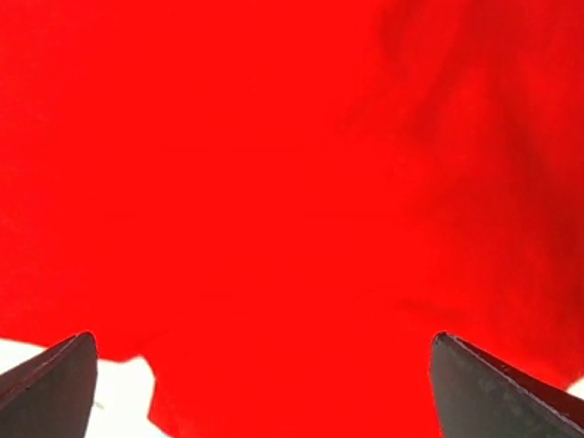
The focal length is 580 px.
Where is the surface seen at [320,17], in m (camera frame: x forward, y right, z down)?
(0.219, 0.010, -0.073)

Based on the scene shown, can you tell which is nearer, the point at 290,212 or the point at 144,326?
the point at 290,212

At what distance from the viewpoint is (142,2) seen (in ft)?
0.77

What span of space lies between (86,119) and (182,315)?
0.11 m

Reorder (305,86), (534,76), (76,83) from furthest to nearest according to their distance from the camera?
(76,83), (305,86), (534,76)

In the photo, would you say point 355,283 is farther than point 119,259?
No

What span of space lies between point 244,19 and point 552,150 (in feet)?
0.40

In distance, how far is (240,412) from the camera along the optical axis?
0.31 metres

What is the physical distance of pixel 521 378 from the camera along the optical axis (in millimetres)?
109

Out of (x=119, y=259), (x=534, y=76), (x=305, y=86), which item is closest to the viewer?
(x=534, y=76)

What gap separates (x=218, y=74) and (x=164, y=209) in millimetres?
69

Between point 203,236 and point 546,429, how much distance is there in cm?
20.3

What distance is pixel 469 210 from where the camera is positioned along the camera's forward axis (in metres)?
0.23

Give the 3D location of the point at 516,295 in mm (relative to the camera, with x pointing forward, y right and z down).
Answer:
(237, 91, 31)

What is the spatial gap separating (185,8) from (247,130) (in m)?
0.05

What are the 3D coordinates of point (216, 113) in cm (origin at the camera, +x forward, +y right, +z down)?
(24.6, -3.2, -4.4)

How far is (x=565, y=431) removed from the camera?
3.25 inches

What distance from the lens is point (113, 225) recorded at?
11.12 inches

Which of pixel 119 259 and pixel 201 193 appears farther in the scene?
pixel 119 259

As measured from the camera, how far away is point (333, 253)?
25.7 centimetres

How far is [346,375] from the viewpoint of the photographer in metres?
0.28

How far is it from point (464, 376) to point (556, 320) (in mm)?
133

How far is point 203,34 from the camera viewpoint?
234 mm
